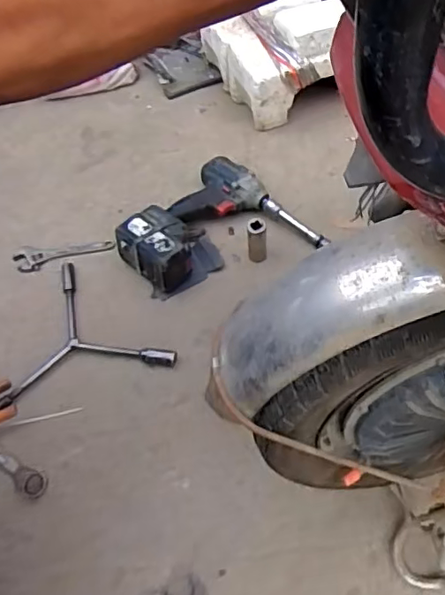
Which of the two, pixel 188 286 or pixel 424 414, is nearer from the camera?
pixel 424 414

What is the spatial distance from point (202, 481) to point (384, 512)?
0.213m

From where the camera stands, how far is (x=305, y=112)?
0.999 m

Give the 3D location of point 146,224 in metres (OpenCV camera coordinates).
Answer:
(-0.107, -0.112, 0.814)

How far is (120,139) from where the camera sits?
3.312ft

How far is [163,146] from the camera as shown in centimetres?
99.9

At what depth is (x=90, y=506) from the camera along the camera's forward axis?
0.720 meters

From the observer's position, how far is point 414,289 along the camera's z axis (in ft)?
1.104

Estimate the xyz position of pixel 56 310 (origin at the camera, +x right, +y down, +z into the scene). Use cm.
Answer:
(-22.5, 0.5, 84.0)

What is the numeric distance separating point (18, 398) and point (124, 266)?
8.31 inches

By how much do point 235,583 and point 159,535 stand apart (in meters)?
0.096

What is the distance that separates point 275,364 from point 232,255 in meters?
0.481

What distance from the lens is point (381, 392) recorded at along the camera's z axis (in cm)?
44.7

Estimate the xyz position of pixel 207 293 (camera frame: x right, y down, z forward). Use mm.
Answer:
(-17, -14, 835)

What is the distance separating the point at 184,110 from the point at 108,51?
2.555 ft

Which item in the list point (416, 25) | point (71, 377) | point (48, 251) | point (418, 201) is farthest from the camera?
point (48, 251)

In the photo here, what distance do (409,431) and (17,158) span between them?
0.808 metres

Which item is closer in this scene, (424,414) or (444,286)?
(444,286)

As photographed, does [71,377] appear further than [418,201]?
Yes

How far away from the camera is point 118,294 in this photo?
846 millimetres

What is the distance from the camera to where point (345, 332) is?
1.177ft

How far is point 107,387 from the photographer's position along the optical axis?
0.782m

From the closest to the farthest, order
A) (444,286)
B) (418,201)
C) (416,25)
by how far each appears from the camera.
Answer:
(416,25) < (418,201) < (444,286)
